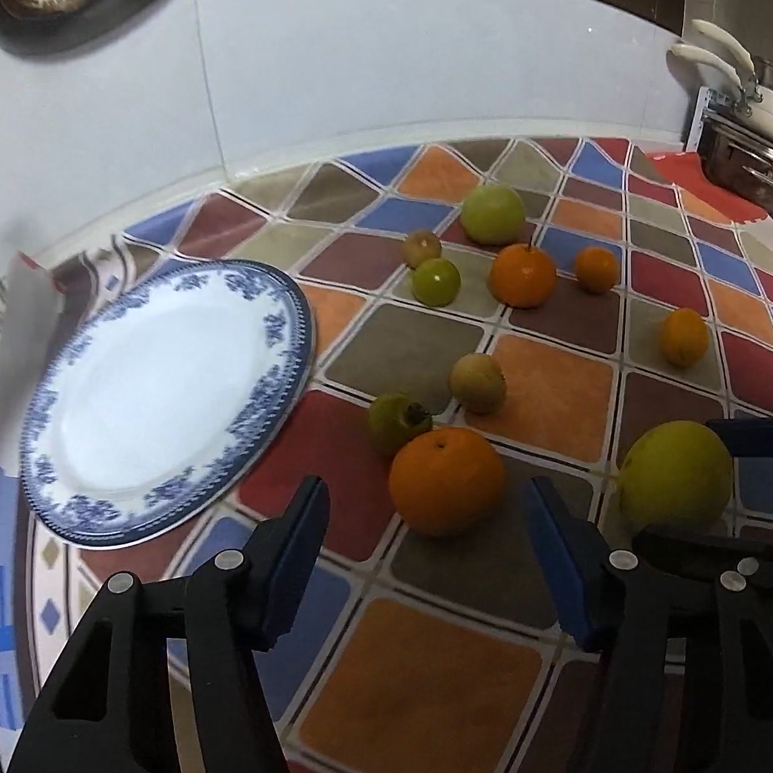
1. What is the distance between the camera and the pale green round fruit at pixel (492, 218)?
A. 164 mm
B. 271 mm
B
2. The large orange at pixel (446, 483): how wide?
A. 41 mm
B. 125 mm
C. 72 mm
A
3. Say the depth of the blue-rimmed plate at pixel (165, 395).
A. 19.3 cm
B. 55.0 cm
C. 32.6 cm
A
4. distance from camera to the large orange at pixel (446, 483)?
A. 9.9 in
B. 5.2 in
B
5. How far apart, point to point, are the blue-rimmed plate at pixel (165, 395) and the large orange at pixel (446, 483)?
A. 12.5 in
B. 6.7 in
B
